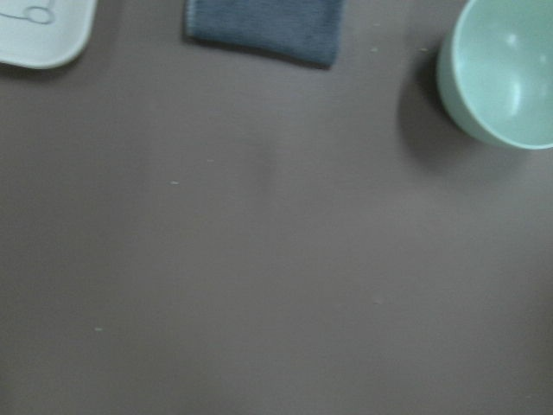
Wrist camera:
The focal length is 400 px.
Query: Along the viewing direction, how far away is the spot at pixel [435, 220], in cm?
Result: 34.4
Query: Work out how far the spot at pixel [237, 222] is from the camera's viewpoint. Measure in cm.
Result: 31.4
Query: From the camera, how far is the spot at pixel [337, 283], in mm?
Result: 327
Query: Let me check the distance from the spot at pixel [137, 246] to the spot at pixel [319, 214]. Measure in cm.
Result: 14.3
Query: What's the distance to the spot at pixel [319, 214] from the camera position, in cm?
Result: 32.6
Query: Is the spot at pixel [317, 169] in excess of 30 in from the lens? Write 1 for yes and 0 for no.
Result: 0
